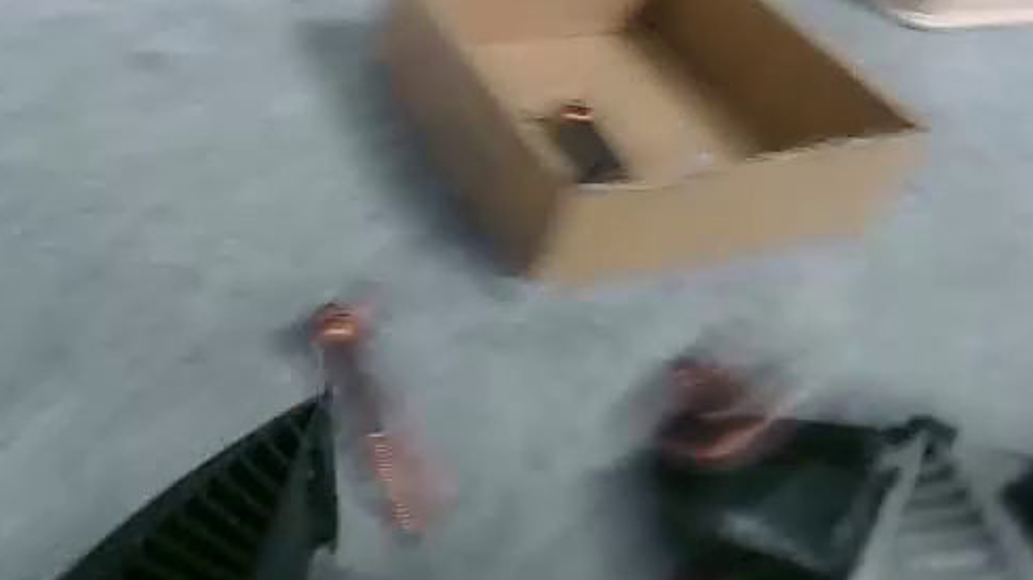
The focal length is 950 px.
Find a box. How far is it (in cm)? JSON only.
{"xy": [732, 66], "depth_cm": 42.4}
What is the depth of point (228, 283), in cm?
28.9
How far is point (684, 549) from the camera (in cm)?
24.8
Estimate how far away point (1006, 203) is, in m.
0.368
